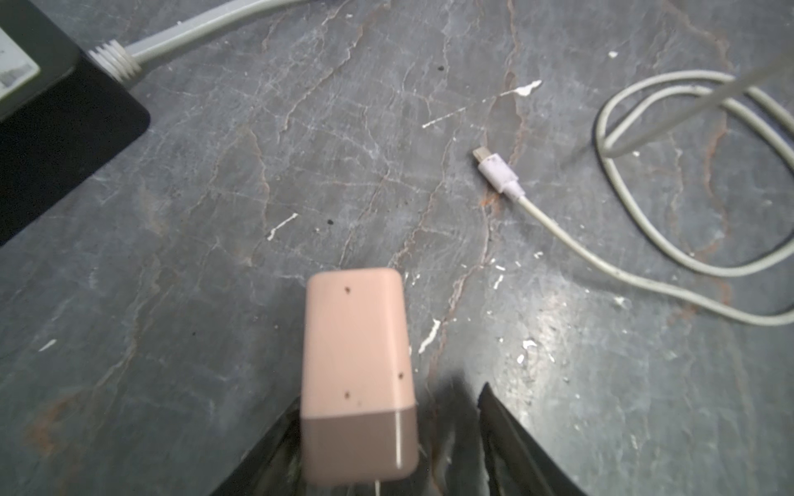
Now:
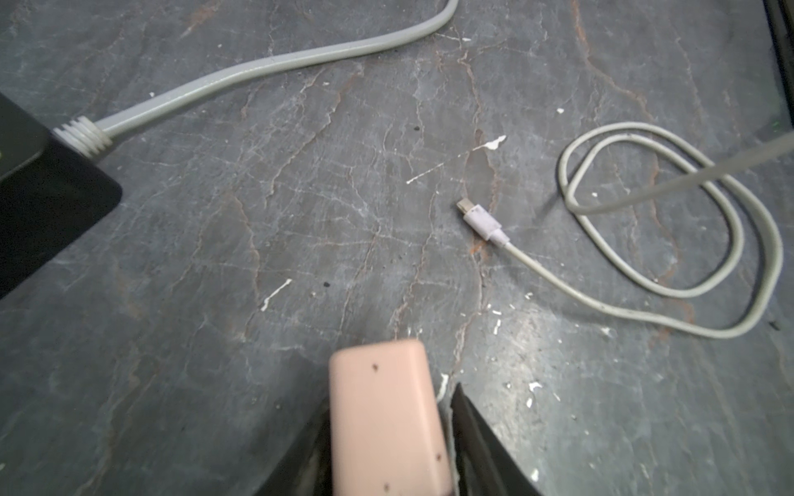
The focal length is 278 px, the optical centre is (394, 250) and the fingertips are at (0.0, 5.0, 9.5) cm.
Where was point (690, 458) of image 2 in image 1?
[689, 438]
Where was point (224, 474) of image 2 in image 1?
[226, 376]
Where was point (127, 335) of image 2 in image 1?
[151, 248]
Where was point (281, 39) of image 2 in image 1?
out of view
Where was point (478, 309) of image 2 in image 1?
[480, 262]
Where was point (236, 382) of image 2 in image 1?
[241, 301]
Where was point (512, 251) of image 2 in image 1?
[526, 206]
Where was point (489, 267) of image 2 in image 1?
[499, 221]
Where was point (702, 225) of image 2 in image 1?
[768, 199]
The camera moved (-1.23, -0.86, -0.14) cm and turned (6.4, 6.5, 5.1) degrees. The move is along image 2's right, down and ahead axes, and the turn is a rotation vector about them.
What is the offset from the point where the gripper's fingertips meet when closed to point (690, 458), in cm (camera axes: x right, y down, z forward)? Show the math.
Match in image 1: (689, 438)
Lens distortion: small
Corrected for the turn = (689, 438) rotated by (-6.4, -6.5, -5.1) degrees = (663, 437)
Parallax in x = 663 − 690 = -27 px
Pixels from centre = 663 − 394 = 269 px
Depth = (focal length × move right − pixels from centre × move ahead) / parallax = (278 × (-1.23) − 269 × (-0.14)) / (-27) = (-341.94 − (-37.66)) / (-27) = -304.28 / (-27) = 11.3 cm
Right of the camera ≈ 12.1 cm
Down from the camera ≈ 7.9 cm
Offset = (right, down, depth) − fingertips = (12.1, 7.9, 11.3) − (0.0, 5.0, 9.5) = (12.1, 2.9, 1.8) cm
Between the fingers? no
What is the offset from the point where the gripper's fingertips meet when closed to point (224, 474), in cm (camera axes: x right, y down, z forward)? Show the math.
Match in image 1: (226, 376)
Lens distortion: small
Corrected for the turn = (226, 376) rotated by (-6.4, -6.5, -5.1) degrees = (182, 447)
Parallax in x = 182 − 224 = -42 px
Pixels from centre = 182 − 394 = -212 px
Depth = (focal length × move right − pixels from centre × move ahead) / parallax = (278 × (-1.23) − (-212) × (-0.14)) / (-42) = (-341.94 − 29.68) / (-42) = -371.62 / (-42) = 8.8 cm
Right of the camera ≈ -5.5 cm
Down from the camera ≈ 6.7 cm
Offset = (right, down, depth) − fingertips = (-5.5, 6.7, 8.8) − (0.0, 5.0, 9.5) = (-5.5, 1.7, -0.7) cm
Between the fingers? no
